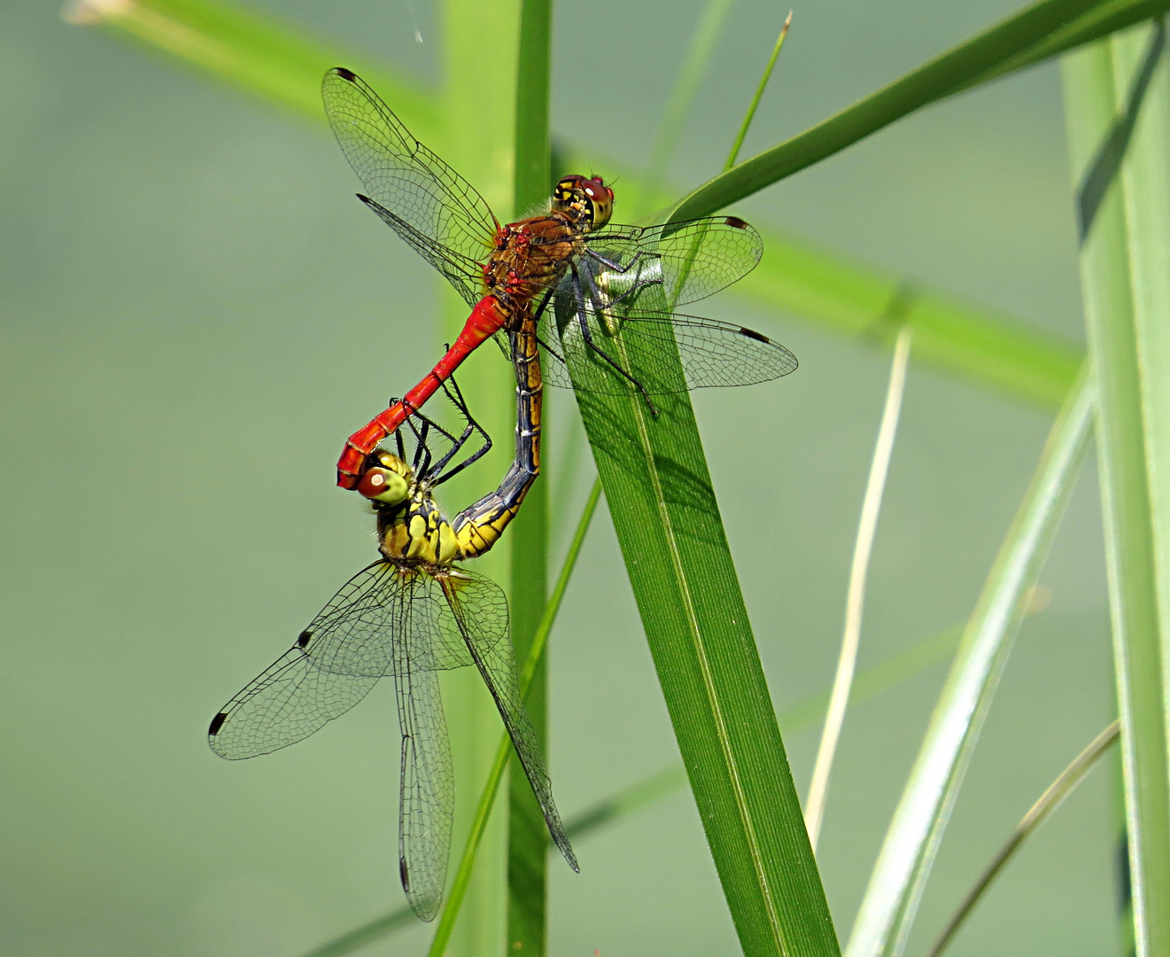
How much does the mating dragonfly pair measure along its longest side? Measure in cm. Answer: 6.2
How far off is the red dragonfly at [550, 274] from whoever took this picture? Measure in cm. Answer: 8.3
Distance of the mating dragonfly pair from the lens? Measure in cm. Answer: 9.2
